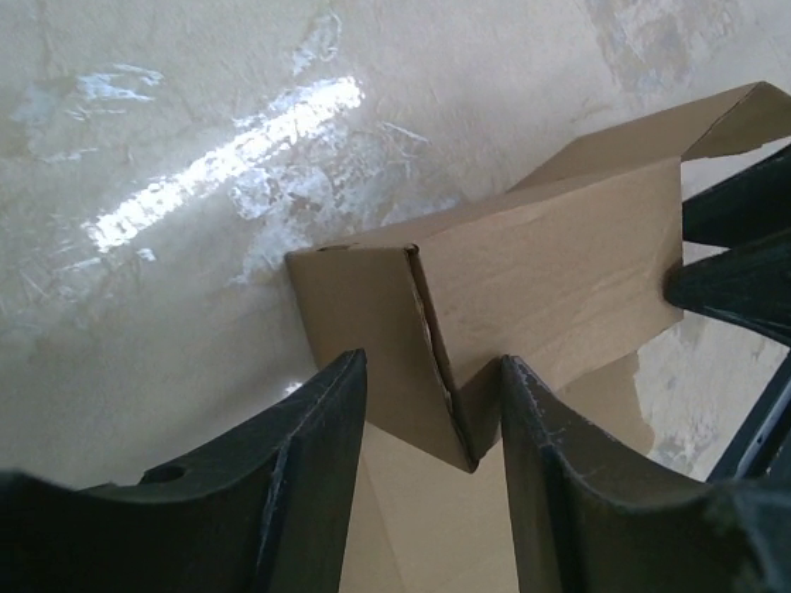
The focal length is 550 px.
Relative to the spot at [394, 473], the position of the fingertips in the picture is higher.
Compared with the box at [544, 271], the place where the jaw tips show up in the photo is lower.
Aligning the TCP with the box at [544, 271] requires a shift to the right.
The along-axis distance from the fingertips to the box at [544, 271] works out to 2 centimetres.
